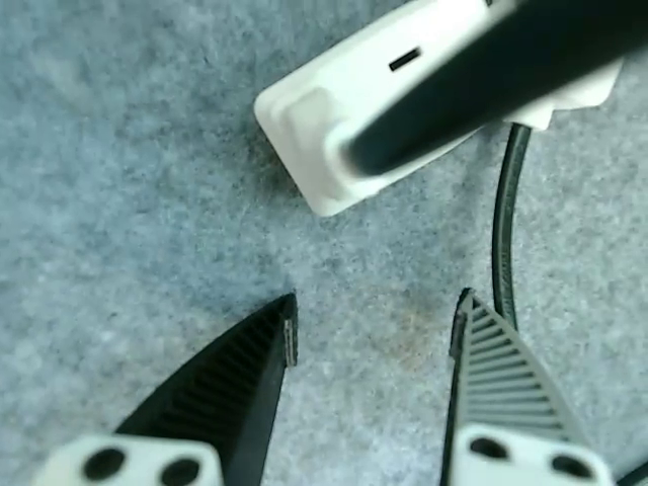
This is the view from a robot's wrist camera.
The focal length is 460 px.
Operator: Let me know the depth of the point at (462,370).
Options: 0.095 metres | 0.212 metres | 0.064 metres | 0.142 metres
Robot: 0.095 metres
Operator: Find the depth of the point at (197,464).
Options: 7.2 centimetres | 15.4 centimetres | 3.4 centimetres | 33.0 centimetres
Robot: 7.2 centimetres
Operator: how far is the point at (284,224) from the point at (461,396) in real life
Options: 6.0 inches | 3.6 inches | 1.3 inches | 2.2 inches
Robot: 2.2 inches
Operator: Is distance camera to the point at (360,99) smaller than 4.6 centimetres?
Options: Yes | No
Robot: No
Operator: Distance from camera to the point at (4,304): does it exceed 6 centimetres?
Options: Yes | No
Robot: Yes
